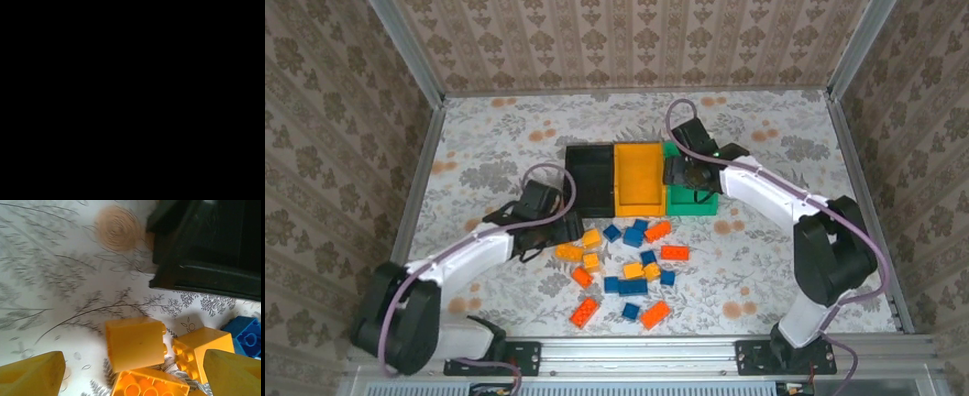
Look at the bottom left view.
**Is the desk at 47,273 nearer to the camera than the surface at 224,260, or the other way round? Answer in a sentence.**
Of the surface at 224,260 and the desk at 47,273, the camera is closer to the desk at 47,273.

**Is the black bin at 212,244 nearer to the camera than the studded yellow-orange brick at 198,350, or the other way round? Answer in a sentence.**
Of the studded yellow-orange brick at 198,350 and the black bin at 212,244, the camera is closer to the studded yellow-orange brick.

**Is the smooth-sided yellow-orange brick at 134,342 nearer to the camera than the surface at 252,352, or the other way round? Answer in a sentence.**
Of the surface at 252,352 and the smooth-sided yellow-orange brick at 134,342, the camera is closer to the smooth-sided yellow-orange brick at 134,342.

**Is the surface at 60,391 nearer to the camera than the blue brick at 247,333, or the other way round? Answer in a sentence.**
Of the blue brick at 247,333 and the surface at 60,391, the camera is closer to the surface at 60,391.

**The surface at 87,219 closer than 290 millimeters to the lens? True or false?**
True

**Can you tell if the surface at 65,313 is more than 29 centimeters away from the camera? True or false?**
False

